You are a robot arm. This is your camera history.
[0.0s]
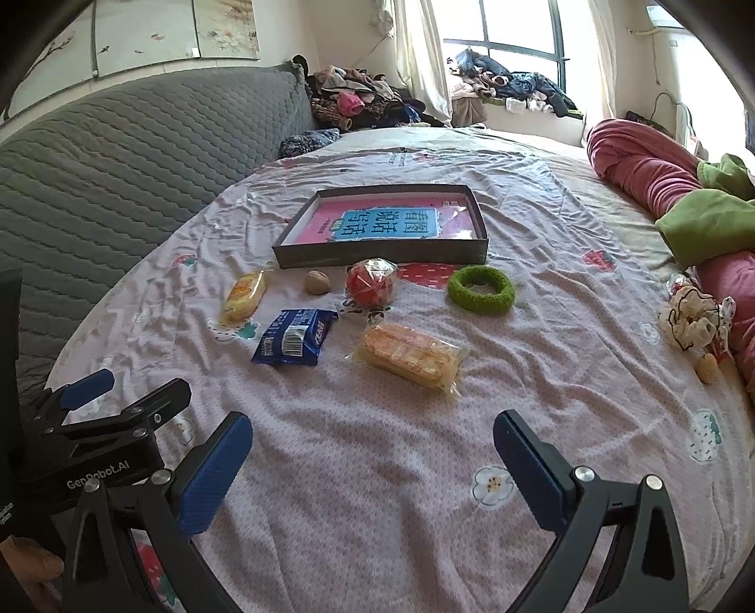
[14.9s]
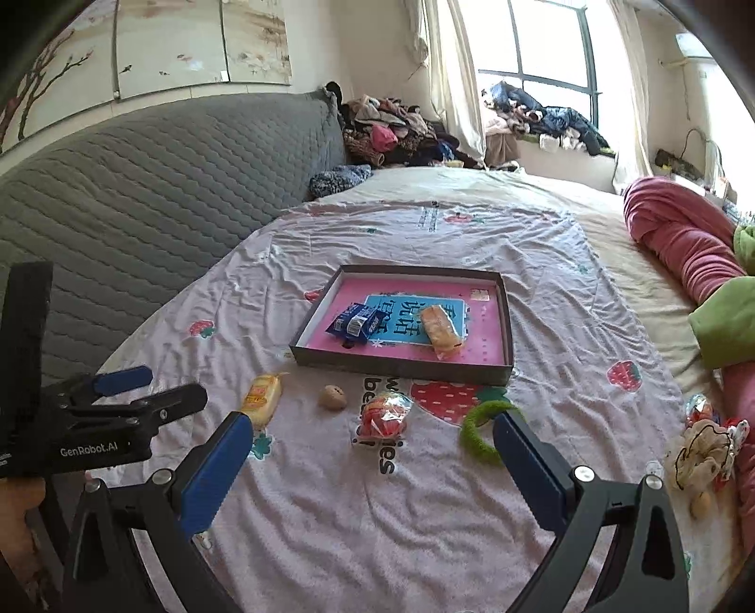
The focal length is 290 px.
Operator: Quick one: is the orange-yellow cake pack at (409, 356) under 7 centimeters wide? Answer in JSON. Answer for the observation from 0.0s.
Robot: {"answer": true}
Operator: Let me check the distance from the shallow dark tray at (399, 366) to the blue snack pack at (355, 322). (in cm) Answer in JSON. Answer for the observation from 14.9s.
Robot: {"answer_cm": 10.3}
